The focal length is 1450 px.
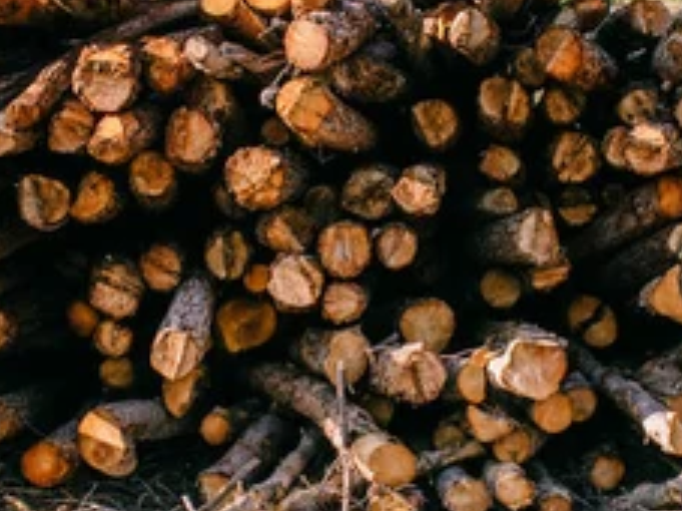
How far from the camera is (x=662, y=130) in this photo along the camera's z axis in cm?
473

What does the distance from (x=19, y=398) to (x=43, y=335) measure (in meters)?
0.28

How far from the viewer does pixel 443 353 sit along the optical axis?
4.96 m

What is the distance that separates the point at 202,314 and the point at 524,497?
1.19 meters

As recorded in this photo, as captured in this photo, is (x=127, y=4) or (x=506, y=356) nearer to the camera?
(x=506, y=356)

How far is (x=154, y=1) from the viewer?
5.55 metres

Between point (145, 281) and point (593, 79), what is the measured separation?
165cm

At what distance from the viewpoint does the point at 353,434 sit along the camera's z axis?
465 cm

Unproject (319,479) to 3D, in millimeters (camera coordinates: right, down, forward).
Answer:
(-72, 756, 4876)

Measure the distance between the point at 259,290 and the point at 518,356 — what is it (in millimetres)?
935

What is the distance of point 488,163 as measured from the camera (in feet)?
16.1

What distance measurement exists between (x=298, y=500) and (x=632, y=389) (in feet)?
3.76

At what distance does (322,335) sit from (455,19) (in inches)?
44.8

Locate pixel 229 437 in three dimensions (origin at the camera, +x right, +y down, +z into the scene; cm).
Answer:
(-38, 63, 497)

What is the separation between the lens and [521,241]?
481 cm

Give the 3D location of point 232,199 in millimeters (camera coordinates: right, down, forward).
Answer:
(-362, -185, 4824)

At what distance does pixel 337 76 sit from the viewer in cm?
471

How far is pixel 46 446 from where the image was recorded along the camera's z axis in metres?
4.77

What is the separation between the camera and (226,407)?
5.11 metres
